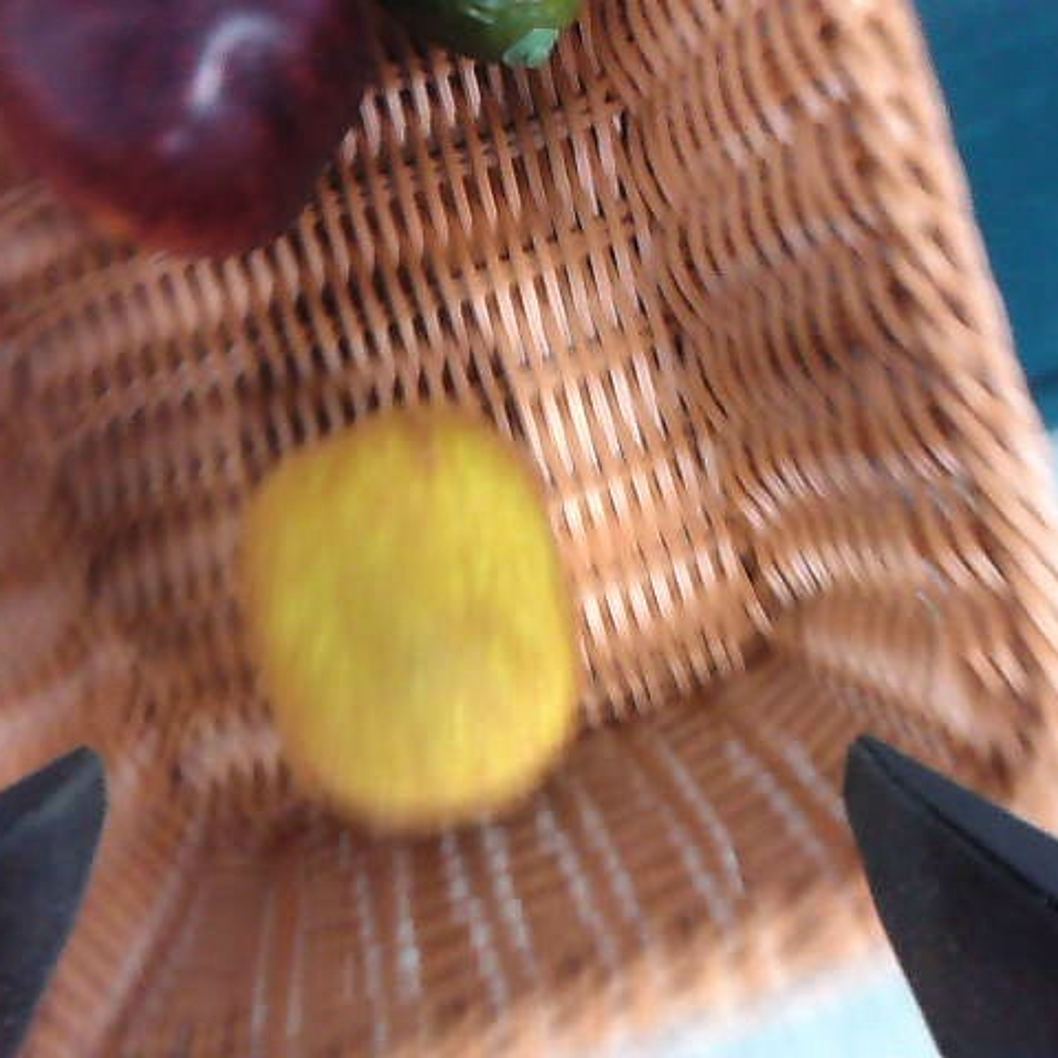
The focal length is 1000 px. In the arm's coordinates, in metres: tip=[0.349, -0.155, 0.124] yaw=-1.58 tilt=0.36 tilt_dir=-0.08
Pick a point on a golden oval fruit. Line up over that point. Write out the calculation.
Golden oval fruit: pixel (408, 616)
Where the gripper would land: (478, 706)
Gap right in the picture ≈ -0.012 m
Gap up in the picture ≈ 0.015 m
Picture right, in the arm's axes = (cos(yaw), sin(yaw)) = (cos(-1.58), sin(-1.58)) = (-0.009, -1.000)
Picture up, in the arm's axes = (-sin(yaw), cos(yaw)) = (1.000, -0.009)
Move = gap right × picture right + gap up × picture up = -0.012 × (-0.009, -1.000) + 0.015 × (1.000, -0.009) = (0.015, 0.012) m
Goal = tip + move = (0.349, -0.155) + (0.015, 0.012) = (0.364, -0.143) m
Distance to move = √(0.015² + 0.012²) = 0.019 m
Already lined up (within 0.02 m)? 0.019 < 0.02, so yes
